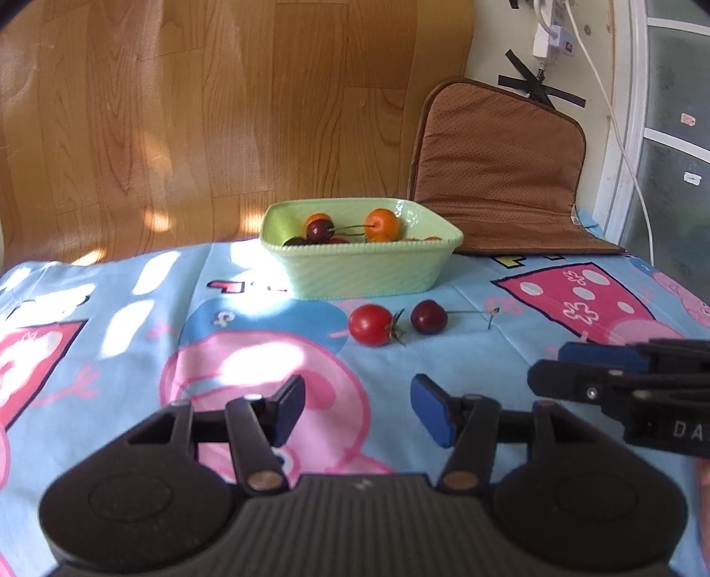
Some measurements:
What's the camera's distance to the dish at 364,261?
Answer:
252 mm
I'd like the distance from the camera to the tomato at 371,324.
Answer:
215 mm
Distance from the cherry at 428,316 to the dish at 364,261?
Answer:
64 mm
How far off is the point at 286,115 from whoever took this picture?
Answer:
365 mm
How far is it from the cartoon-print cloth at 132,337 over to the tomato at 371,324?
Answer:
188 mm
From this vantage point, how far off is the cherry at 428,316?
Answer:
233 mm
